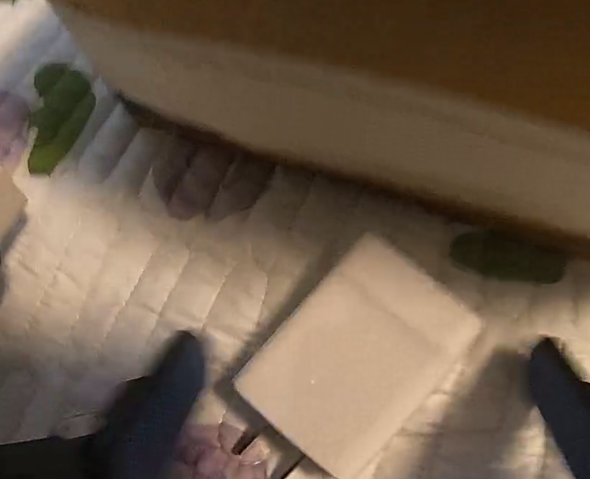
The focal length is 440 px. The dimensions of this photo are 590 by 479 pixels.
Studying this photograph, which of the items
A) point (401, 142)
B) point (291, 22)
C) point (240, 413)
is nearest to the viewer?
point (291, 22)

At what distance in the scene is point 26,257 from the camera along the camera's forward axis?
0.131 meters

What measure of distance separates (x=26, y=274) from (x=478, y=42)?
14.3 centimetres

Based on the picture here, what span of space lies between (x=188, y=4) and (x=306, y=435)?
9.5 cm

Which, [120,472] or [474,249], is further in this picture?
[474,249]

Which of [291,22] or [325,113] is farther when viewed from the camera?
[325,113]

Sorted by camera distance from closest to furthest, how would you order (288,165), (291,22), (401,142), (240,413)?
(291,22) < (401,142) < (240,413) < (288,165)

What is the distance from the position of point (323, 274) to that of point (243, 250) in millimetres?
26

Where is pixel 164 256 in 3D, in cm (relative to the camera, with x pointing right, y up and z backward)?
(-4.1, -0.6, -13.6)

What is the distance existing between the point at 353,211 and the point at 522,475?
9.2cm

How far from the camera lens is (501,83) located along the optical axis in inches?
2.46

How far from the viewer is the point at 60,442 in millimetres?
73

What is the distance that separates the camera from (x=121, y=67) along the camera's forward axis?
109 millimetres

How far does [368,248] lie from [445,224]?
0.036 m

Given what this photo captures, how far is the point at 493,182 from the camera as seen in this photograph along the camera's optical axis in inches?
3.58

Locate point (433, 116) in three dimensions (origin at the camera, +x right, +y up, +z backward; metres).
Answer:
(0.026, 0.023, -0.078)

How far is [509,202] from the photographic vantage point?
9.6cm

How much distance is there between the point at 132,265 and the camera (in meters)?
0.134

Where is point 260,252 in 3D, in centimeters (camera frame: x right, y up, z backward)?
(-1.1, -0.4, -13.4)

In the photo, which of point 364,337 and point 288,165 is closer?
point 364,337

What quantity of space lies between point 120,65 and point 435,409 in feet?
0.408

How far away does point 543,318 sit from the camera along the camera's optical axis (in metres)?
0.113

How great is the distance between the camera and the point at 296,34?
0.235ft
